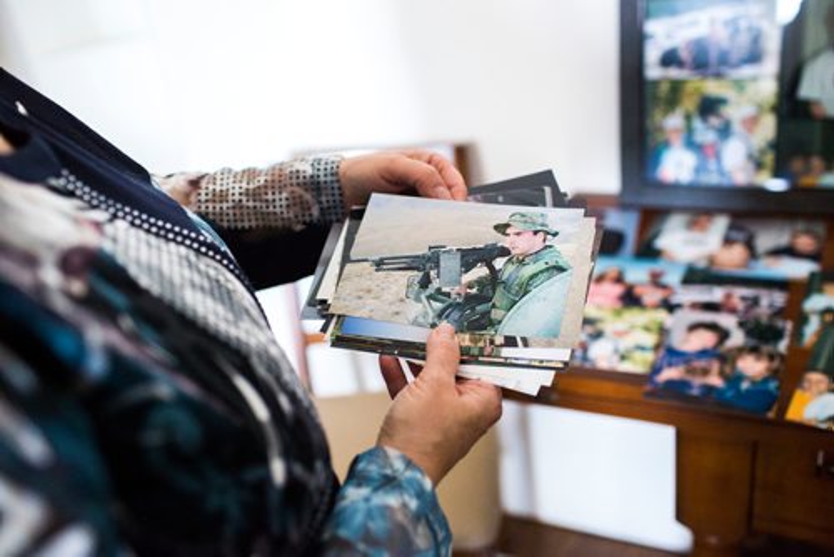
(1) Estimate the camera's range to the small photograph seen at x=471, y=265.
Solution: 81.0 centimeters.
(2) Estimate the actual length of the small photograph seen at x=471, y=265.
Solution: 15.7 centimeters.
